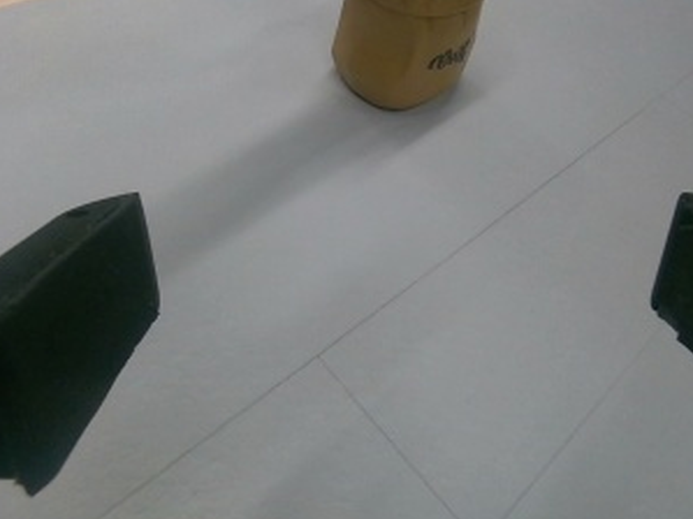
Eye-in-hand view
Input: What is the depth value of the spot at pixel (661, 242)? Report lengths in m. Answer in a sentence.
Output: The camera sees the spot at pixel (661, 242) at a depth of 0.262 m.
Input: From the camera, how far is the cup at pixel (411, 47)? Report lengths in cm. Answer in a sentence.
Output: The z-distance from the camera to the cup at pixel (411, 47) is 26.2 cm.
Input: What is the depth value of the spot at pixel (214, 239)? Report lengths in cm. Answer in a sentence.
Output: In camera coordinates, the spot at pixel (214, 239) has a depth of 23.8 cm.
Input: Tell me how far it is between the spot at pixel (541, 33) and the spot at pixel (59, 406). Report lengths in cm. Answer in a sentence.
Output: The vector from the spot at pixel (541, 33) to the spot at pixel (59, 406) has a length of 39.4 cm.
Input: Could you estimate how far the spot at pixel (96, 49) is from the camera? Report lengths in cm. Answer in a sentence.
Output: Relative to the camera, the spot at pixel (96, 49) sits at a depth of 30.4 cm.
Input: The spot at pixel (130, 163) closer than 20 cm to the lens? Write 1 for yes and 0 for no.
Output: 0
